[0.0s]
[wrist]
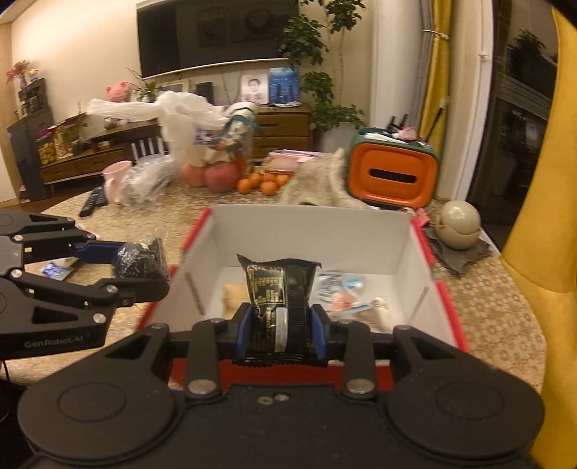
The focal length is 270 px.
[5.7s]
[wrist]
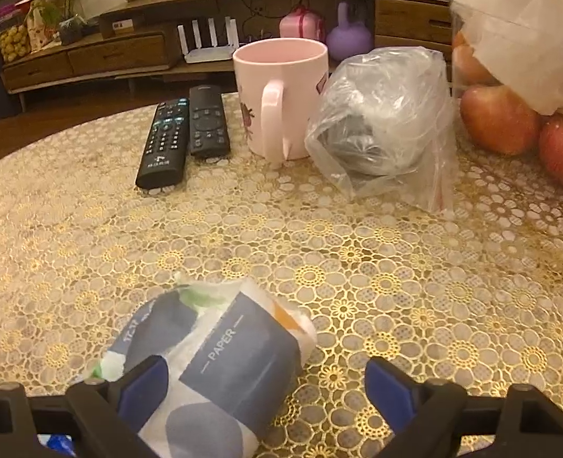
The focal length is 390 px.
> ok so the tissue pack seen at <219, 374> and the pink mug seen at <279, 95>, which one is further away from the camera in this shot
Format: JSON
{"estimate": "pink mug"}
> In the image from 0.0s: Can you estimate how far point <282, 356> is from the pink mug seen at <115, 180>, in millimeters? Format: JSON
{"estimate_mm": 640}
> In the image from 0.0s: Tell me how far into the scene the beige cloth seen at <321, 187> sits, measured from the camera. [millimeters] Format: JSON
{"estimate_mm": 564}
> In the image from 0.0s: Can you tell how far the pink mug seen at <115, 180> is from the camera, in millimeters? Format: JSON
{"estimate_mm": 558}
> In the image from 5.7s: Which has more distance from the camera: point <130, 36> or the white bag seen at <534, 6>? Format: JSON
{"estimate": "point <130, 36>"}
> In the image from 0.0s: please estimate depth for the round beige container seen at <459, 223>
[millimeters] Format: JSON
{"estimate_mm": 388}
